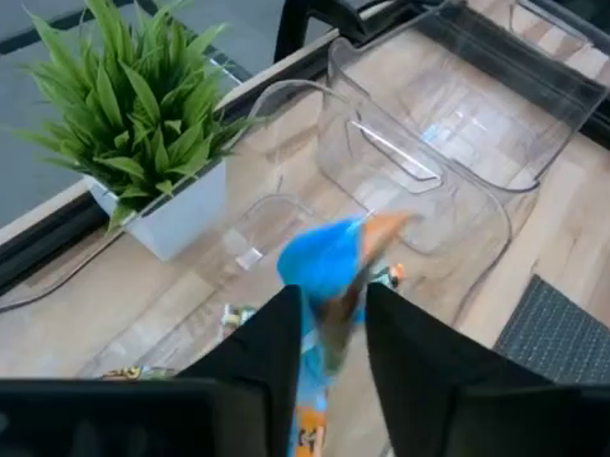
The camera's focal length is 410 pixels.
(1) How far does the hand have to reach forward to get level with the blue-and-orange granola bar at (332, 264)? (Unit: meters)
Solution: Around 0.008 meters to go.
